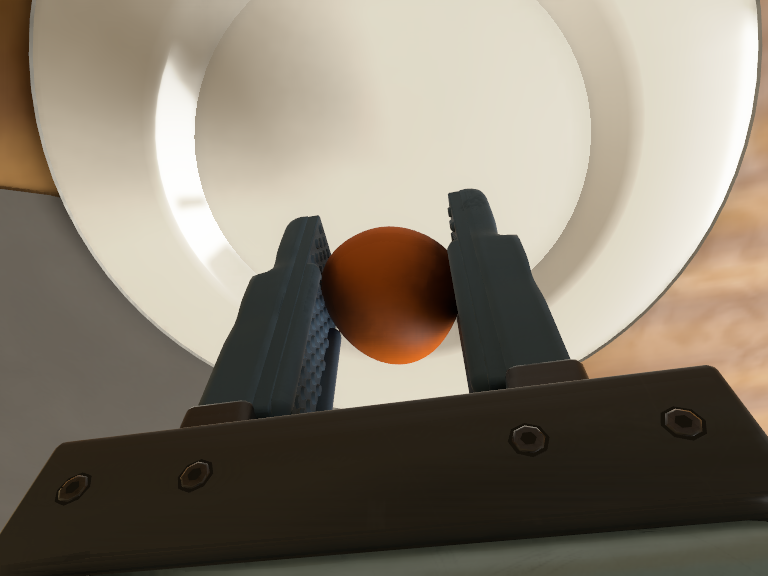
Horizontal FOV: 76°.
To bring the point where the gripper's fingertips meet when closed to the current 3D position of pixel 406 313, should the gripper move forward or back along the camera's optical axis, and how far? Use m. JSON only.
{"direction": "back", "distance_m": 0.030}

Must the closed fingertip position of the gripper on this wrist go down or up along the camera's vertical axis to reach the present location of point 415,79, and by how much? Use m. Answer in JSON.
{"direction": "up", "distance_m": 0.062}

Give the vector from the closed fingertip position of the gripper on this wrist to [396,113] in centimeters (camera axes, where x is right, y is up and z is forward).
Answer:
(0.3, 5.2, 3.3)

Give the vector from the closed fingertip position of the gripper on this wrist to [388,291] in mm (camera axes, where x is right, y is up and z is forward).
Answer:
(-1, -15, -30)

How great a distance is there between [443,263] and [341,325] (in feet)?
0.104

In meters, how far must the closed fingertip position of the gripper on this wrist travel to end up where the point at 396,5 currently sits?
0.082

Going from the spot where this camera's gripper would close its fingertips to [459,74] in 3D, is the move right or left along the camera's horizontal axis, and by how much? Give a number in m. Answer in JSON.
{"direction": "right", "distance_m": 0.025}

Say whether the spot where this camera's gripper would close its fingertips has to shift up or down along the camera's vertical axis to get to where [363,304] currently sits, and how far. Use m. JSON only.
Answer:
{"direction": "down", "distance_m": 0.018}

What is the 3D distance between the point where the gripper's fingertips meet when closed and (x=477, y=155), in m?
0.067

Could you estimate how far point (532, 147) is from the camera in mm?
193

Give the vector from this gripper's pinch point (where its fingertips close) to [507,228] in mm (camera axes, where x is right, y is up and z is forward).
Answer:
(52, 12, 61)

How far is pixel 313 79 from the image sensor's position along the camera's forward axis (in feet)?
0.589

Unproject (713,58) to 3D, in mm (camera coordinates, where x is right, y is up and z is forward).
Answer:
(109, 76, 163)

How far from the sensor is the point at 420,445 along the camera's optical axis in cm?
6.2

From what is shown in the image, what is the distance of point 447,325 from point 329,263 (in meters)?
0.036

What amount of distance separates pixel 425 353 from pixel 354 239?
36mm

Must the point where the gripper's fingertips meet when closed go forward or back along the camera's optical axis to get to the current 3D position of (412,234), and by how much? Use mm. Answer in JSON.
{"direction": "back", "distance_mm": 18}

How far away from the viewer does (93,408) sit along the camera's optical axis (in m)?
0.290

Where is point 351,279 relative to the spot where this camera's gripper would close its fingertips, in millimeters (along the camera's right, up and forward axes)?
(-10, -12, -28)

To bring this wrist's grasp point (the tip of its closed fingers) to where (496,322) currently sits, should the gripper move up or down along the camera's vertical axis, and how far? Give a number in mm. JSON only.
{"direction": "down", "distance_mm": 20}
